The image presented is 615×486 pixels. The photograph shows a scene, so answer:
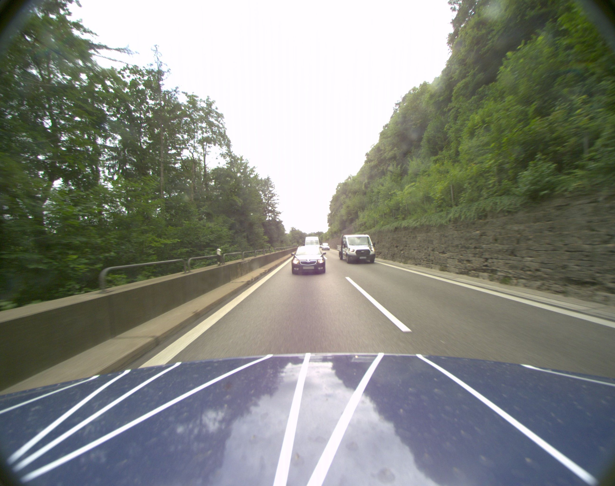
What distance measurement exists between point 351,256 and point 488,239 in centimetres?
981

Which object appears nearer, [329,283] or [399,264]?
[329,283]

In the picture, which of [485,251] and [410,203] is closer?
[485,251]

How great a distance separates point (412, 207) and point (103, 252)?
18.0 metres

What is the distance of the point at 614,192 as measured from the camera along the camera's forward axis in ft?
15.5

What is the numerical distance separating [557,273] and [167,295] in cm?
947

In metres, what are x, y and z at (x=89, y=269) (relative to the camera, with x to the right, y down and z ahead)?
(-8.14, 0.90, 8.00)

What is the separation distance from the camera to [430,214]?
12184 mm

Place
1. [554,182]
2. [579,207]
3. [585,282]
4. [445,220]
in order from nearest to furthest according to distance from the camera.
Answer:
[585,282] < [579,207] < [554,182] < [445,220]

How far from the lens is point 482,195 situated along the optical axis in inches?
360

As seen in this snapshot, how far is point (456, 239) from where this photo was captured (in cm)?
959

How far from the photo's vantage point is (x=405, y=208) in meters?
15.7

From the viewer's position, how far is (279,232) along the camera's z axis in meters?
59.8

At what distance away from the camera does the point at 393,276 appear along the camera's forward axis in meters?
9.95

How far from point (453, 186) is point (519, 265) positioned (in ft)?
19.1

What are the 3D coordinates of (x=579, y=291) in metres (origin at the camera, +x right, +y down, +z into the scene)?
(6.26, 1.06, 5.00)

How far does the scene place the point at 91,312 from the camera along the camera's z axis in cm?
315

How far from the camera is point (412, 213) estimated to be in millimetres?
14934

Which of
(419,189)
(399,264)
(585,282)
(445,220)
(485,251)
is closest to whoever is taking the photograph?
(585,282)

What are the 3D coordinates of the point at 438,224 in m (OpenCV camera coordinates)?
(6.67, -1.06, 11.13)

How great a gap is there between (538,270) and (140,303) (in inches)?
379

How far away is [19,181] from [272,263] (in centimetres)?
1321

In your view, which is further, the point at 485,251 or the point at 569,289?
the point at 485,251
